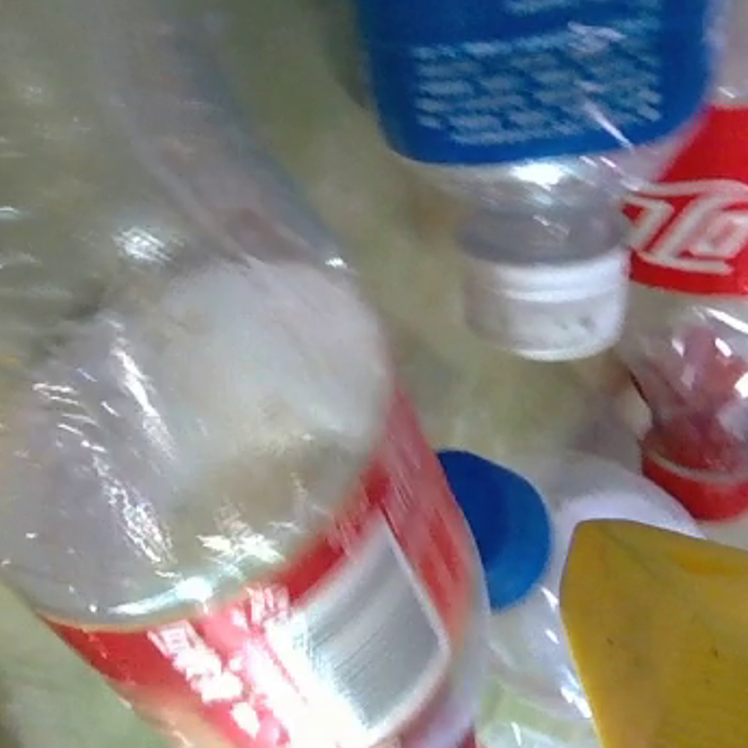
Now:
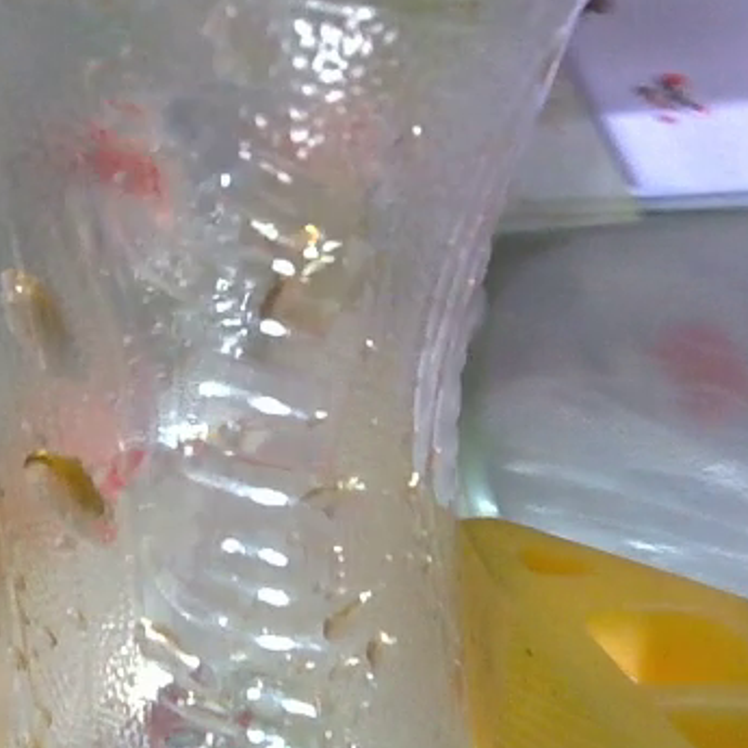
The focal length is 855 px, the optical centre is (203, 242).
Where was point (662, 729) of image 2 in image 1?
on the gripper
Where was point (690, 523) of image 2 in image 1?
out of view
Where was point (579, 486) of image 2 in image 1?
out of view
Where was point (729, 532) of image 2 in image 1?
out of view
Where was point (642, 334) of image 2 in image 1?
out of view
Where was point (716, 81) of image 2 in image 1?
out of view
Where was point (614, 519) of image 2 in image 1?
out of view
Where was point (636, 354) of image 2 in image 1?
out of view
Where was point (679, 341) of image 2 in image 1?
out of view
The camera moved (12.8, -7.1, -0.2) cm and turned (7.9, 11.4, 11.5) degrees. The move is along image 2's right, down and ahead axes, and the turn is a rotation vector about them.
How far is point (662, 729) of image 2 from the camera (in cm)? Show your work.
In image 1: it moves with the camera, so can't triangulate
Estimated depth ~ 5.4 cm
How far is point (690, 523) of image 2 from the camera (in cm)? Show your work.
In image 1: out of view, so can't triangulate
Estimated depth ~ 42.0 cm
